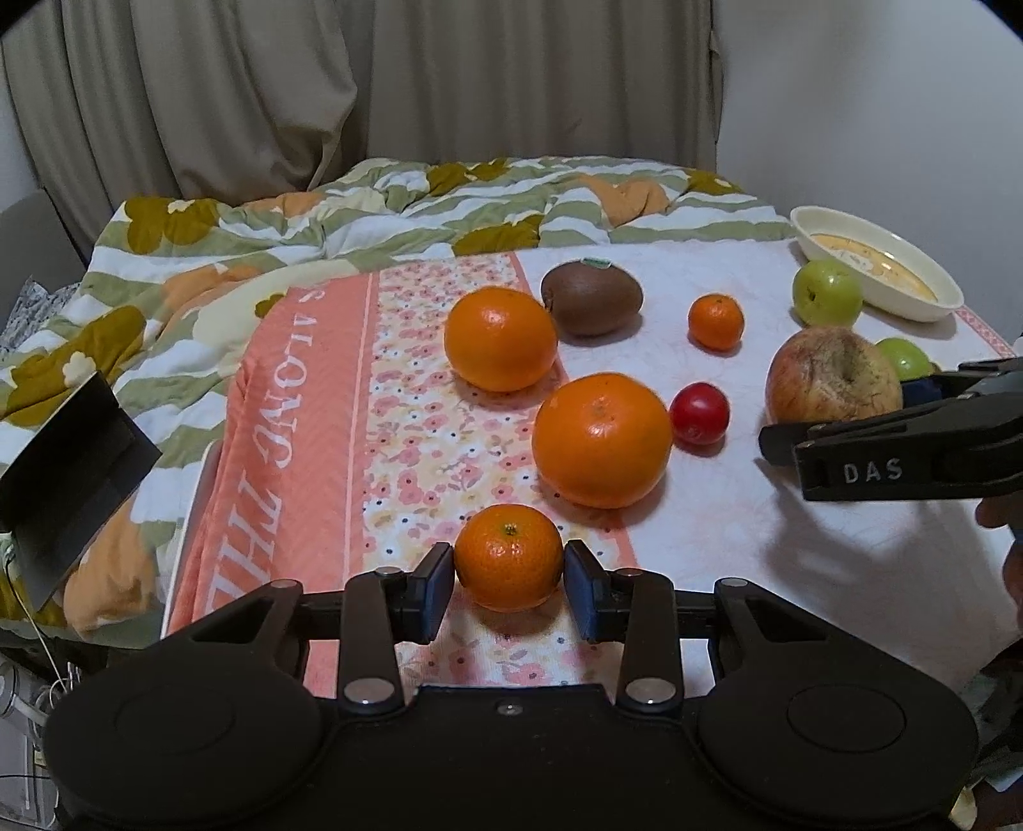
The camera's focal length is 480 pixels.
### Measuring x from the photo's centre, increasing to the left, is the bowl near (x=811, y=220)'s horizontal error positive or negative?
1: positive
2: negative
2

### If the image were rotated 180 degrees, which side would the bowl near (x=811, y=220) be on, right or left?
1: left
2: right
1

